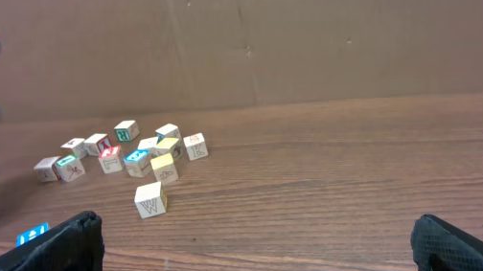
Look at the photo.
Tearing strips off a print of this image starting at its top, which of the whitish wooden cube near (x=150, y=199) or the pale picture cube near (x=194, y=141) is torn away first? the pale picture cube
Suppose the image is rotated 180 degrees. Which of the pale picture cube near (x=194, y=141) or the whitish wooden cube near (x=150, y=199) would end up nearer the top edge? the whitish wooden cube
